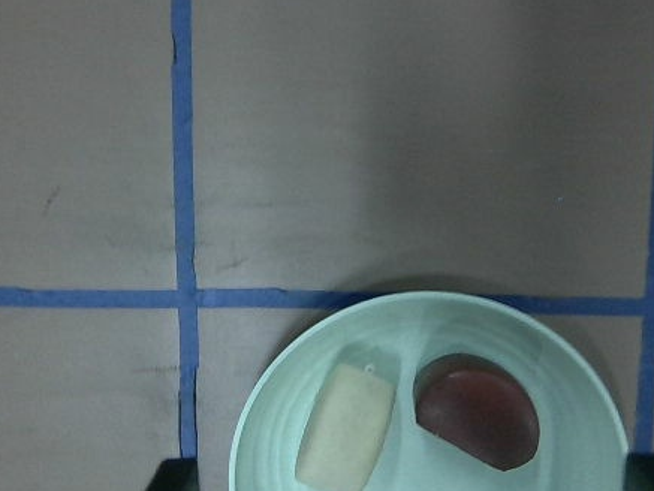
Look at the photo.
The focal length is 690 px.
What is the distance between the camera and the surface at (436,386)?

12.9 inches

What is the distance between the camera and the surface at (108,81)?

13.9 inches

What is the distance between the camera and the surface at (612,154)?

13.4 inches

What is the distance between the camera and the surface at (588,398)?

13.5 inches

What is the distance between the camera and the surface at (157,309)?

14.6 inches

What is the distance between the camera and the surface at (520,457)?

12.9 inches

